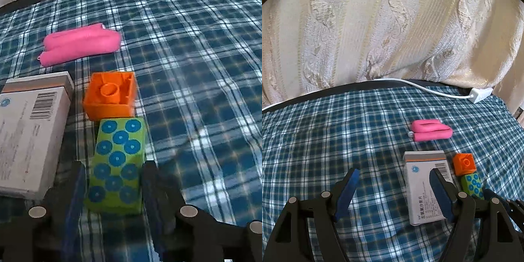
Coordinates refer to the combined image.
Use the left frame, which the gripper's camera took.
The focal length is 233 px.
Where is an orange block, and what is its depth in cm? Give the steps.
Pixel: (110, 99)
Opposite edges: (83, 98), (136, 94)
Size in pixels = sqrt((136 - 83)**2 + (98 - 94)**2) = 53 px
Real size ~ 3.6 cm
Depth = focal length * real size / size in pixels = 233 * 3.6 / 53 = 15.8 cm
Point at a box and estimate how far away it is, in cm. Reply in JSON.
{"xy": [23, 134], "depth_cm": 15.1}
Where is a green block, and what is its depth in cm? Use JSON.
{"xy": [116, 165], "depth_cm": 13.0}
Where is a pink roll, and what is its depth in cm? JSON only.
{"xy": [81, 47], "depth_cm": 20.8}
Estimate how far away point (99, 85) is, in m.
0.162
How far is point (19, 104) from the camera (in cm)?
17.1
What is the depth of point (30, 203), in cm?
13.8
